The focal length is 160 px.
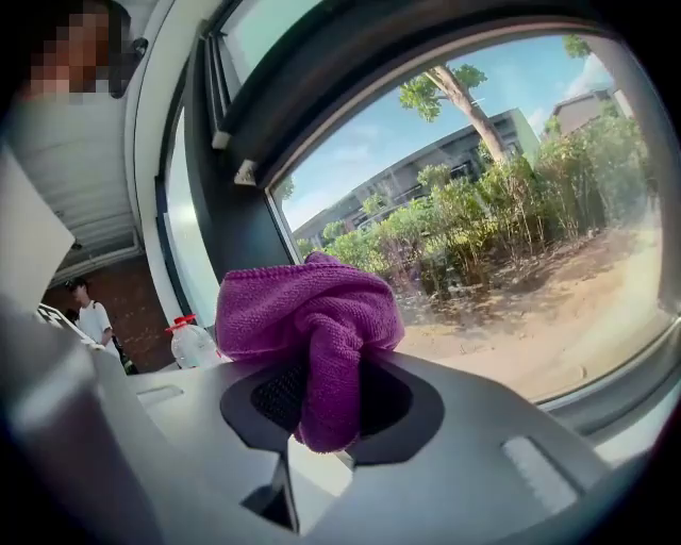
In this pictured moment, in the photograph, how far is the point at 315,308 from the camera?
0.272 feet

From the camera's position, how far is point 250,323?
70 millimetres

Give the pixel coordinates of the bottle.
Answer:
(192, 344)

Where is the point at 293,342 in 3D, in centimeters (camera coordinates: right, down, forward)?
(-2.6, 4.3, 8.4)

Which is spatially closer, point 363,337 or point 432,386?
point 432,386

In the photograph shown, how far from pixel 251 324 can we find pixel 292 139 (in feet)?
0.89

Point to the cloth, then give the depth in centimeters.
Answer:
(310, 318), 8.0 centimeters

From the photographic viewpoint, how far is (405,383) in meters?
0.06

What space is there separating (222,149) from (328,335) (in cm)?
34.7

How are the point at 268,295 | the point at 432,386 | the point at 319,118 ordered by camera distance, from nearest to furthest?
the point at 432,386 → the point at 268,295 → the point at 319,118

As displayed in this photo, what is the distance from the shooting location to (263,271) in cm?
8.0

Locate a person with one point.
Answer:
(94, 316)

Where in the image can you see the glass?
(500, 224)

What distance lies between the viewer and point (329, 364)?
3.03 inches

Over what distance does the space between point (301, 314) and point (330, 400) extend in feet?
0.17

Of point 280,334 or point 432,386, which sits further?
point 280,334

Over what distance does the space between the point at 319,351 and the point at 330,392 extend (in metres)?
0.02

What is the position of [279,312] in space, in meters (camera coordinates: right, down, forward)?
(-0.030, 0.023, 0.076)

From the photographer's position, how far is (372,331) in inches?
3.47

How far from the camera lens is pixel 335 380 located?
7.6 centimetres

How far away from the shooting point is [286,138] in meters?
0.21
